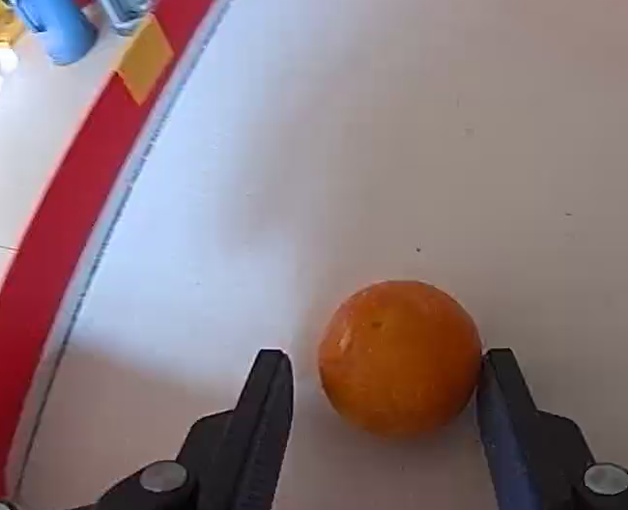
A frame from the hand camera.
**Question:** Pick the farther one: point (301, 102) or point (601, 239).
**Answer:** It's point (301, 102).

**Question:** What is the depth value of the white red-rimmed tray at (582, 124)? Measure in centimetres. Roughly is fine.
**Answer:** Approximately 15 cm.

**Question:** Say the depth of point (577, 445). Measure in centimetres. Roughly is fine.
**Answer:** Looks like 8 cm.

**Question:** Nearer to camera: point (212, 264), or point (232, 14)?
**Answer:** The nearer one is point (212, 264).

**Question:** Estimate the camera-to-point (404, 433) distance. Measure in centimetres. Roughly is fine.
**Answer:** 11 cm or so.

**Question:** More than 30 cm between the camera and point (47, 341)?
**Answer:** No

